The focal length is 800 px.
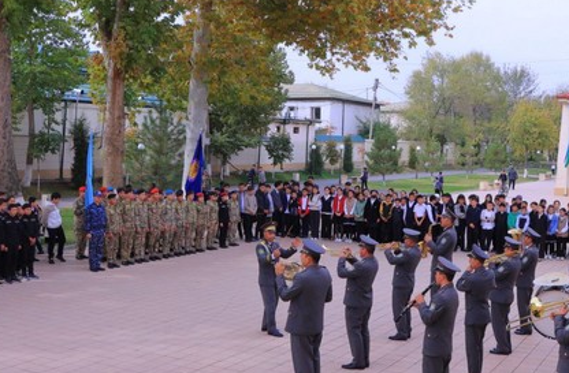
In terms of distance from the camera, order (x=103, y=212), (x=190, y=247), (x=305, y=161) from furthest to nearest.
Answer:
(x=305, y=161)
(x=190, y=247)
(x=103, y=212)

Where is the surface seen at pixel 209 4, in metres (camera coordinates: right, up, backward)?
(-2.12, 5.20, -22.93)

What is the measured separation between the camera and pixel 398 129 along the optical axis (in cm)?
7201

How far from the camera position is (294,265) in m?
10.3

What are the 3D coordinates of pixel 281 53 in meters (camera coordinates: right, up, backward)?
(-0.19, 7.45, -44.90)

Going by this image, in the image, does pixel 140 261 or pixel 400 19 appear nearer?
pixel 140 261

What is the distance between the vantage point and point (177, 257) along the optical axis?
63.7 feet

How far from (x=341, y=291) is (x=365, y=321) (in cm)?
535

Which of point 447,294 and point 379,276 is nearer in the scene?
point 447,294

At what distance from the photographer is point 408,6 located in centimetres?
2096

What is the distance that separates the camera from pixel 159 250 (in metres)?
19.3

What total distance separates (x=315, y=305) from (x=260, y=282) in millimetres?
3237

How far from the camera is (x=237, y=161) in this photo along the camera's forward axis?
5193cm

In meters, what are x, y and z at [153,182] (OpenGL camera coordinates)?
(-4.94, 0.16, -30.66)

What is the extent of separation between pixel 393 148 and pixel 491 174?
23.3 meters

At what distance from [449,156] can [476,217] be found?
5450cm

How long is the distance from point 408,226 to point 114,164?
8212 millimetres

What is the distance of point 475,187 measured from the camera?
50828 mm

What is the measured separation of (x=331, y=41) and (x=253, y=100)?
503 inches

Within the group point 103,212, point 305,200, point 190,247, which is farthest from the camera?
point 305,200

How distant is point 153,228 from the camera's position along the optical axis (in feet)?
60.2

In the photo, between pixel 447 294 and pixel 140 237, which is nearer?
pixel 447 294

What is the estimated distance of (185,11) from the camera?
2207 centimetres
